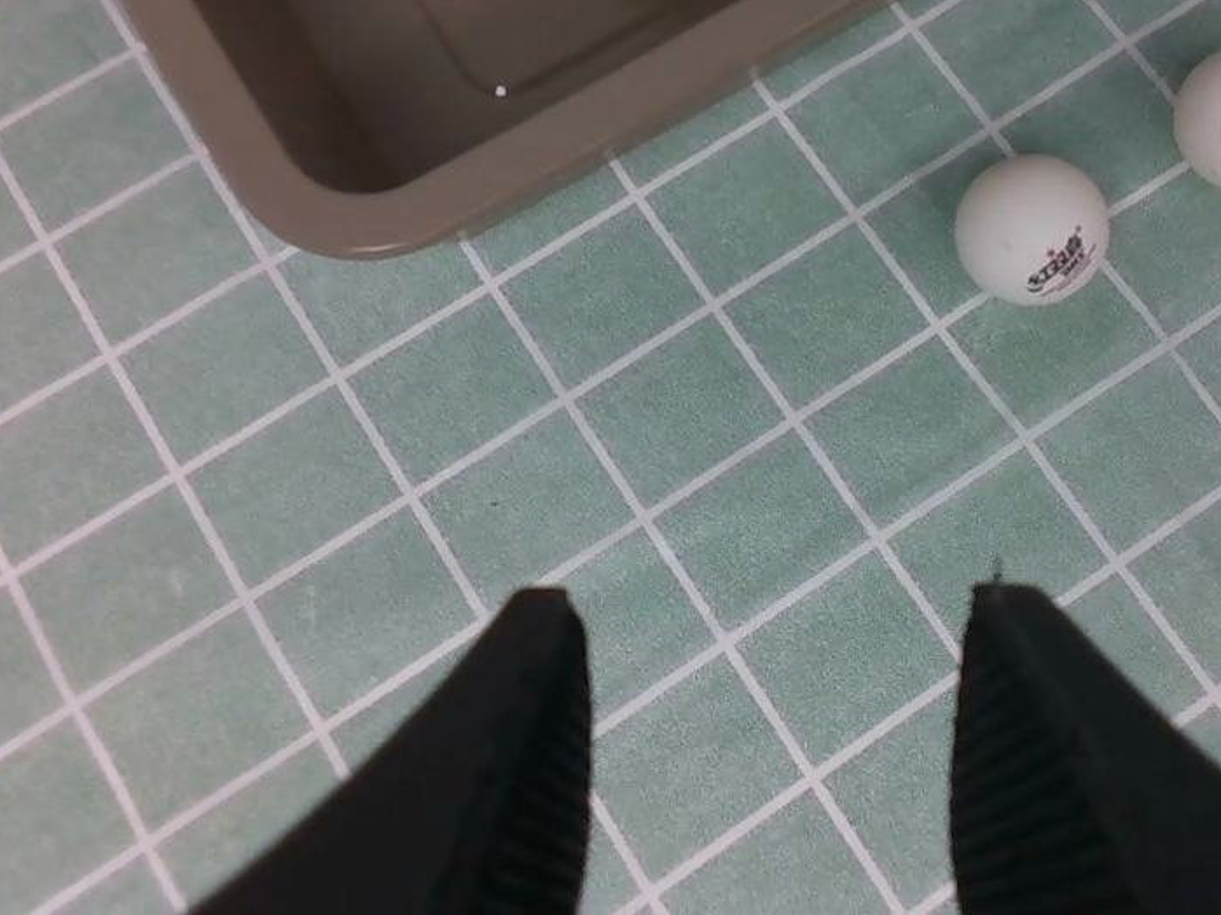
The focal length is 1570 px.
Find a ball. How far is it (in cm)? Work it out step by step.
Pixel: (1033, 210)
Endpoints: (954, 230), (1108, 230)
Size in the image = 1108 − 954 = 154 px
True size ≈ 3.9 cm
Distance from the camera = focal length × true size ÷ size in the image = 1570 × 3.9 ÷ 154 = 39.8 cm
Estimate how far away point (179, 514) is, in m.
0.416
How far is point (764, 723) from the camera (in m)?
0.397
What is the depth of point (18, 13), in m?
0.467
